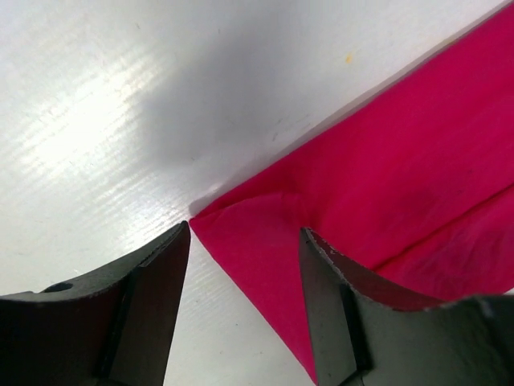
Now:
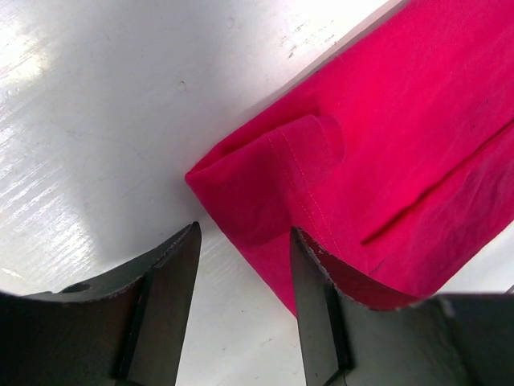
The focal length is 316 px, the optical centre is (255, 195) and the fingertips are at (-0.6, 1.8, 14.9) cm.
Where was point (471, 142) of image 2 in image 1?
[457, 205]
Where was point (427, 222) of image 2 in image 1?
[413, 272]
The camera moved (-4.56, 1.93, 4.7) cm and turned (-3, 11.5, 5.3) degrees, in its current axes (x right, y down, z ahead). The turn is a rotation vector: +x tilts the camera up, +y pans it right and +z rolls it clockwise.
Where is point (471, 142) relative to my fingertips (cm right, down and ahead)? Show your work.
In image 1: (457, 205)
Lens distortion: small
Without the rotation = (457, 205) rotated by (3, -11.5, -5.3) degrees = (376, 174)
Shift in x = 376 - 471 = -95 px
Pixels from centre = 376 - 255 = 121 px
Depth = (focal length × move right - pixels from centre × move ahead) / shift = (316 × (-4.56) - 121 × 4.7) / (-95) = (-1440.96 - 568.7) / (-95) = -2009.66 / (-95) = 21.2 cm
Right of the camera ≈ 14.7 cm
Down from the camera ≈ -3.6 cm
Offset = (right, down, depth) - fingertips = (14.7, -3.6, 21.2) - (-0.6, 1.8, 14.9) = (15.3, -5.4, 6.3) cm
Would closing now pinch that exact spot? no
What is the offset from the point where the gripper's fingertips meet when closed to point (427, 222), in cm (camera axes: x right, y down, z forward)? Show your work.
In image 1: (413, 272)
Lens distortion: small
Without the rotation = (413, 272) rotated by (3, -11.5, -5.3) degrees = (344, 239)
Shift in x = 344 - 427 = -83 px
Pixels from centre = 344 - 255 = 89 px
Depth = (focal length × move right - pixels from centre × move ahead) / shift = (316 × (-4.56) - 89 × 4.7) / (-83) = (-1440.96 - 418.3) / (-83) = -1859.26 / (-83) = 22.4 cm
Right of the camera = (x - centre x) × depth / focal length = (427 - 255) × 22.4 / 316 = 12.2 cm
Down from the camera = (y - centre y) × depth / focal length = (222 - 195) × 22.4 / 316 = 1.9 cm
Offset = (right, down, depth) - fingertips = (12.2, 1.9, 22.4) - (-0.6, 1.8, 14.9) = (12.8, 0.1, 7.5) cm
Would closing now pinch that exact spot? no
